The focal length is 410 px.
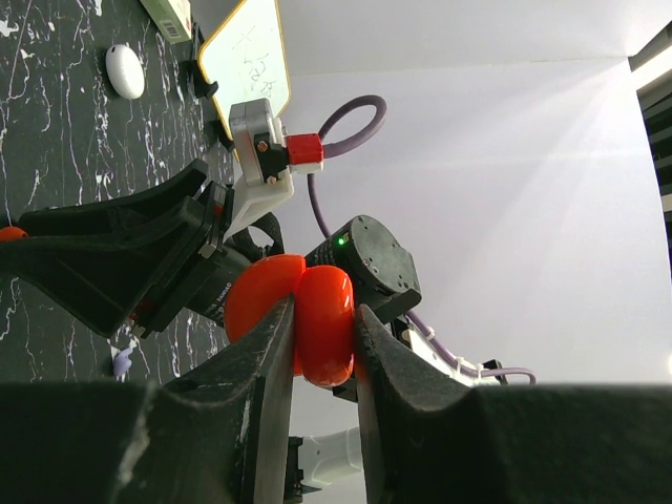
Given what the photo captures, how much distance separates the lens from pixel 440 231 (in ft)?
3.038

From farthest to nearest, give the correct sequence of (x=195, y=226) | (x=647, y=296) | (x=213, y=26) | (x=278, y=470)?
1. (x=647, y=296)
2. (x=213, y=26)
3. (x=195, y=226)
4. (x=278, y=470)

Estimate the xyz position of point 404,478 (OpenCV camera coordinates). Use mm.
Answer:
(11, 33, 61)

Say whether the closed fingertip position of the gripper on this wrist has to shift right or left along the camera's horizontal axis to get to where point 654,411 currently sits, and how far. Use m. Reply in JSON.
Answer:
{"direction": "right", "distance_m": 0.028}

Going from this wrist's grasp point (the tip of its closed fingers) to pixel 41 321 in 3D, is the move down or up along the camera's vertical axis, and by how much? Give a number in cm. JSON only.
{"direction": "down", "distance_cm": 2.6}

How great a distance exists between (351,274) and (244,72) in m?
0.606

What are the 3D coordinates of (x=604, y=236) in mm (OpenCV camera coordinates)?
(616, -40, 910)

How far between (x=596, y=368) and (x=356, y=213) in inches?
24.72

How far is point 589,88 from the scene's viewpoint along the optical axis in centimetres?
95.6

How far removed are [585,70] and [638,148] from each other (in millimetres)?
220

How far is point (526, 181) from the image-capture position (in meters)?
0.931

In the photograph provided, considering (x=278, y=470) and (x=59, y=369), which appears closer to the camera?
(x=278, y=470)

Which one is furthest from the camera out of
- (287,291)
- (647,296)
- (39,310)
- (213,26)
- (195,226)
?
(647,296)

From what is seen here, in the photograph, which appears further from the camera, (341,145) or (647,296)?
(647,296)

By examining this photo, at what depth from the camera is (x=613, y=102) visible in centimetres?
95.0

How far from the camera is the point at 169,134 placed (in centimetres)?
53.8

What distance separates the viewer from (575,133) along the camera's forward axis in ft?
3.089

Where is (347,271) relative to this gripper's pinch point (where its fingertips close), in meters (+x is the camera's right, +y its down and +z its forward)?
(0.013, -0.009, 0.095)

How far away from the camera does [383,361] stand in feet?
0.285

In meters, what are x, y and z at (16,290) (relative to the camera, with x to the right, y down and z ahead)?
(-0.194, 0.022, 0.252)

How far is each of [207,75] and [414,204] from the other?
51.3 centimetres

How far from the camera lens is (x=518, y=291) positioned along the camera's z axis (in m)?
0.907

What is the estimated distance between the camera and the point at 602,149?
0.935 m

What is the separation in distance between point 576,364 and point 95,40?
1019 millimetres

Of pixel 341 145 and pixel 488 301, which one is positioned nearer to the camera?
pixel 341 145

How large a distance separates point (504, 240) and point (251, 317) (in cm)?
88.2

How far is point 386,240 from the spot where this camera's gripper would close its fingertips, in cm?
12.8
